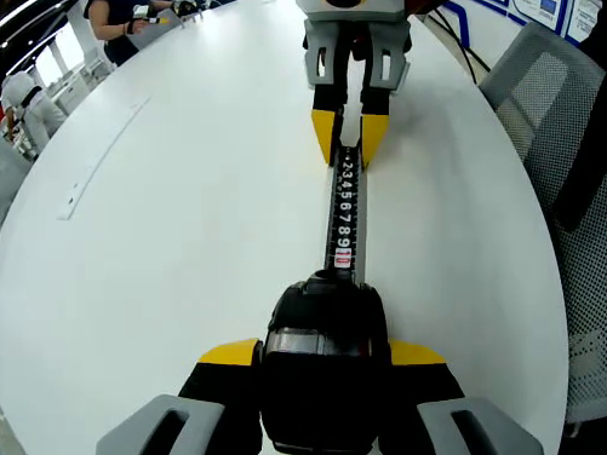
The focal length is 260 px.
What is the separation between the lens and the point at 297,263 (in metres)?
0.186

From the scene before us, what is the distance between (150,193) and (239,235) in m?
0.136

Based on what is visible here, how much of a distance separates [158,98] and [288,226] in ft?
1.343

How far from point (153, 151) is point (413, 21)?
68.9 cm

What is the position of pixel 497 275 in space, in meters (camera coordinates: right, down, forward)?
(0.151, 0.039, 0.156)

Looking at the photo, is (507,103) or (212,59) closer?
(507,103)

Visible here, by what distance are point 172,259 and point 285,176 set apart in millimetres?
126

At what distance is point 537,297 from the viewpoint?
5.45 inches

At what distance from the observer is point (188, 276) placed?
7.55 inches

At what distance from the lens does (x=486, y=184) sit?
197 millimetres

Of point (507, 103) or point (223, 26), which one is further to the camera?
point (223, 26)

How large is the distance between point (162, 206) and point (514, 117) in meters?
0.446

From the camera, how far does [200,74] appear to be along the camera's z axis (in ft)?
1.328

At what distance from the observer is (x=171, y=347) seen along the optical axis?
16.4 centimetres

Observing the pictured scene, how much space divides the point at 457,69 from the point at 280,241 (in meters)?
0.409

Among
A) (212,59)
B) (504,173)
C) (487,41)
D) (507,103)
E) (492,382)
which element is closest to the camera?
(492,382)

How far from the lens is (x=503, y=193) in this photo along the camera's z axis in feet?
0.622

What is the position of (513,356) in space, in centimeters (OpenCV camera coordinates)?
(15.2, 9.8, 12.3)

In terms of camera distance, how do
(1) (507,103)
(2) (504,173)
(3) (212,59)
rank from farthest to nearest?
(3) (212,59) > (1) (507,103) > (2) (504,173)

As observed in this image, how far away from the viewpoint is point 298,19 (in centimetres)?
54.4

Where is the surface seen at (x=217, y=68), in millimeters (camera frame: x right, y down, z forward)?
(-174, -303, 404)

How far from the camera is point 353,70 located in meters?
0.322
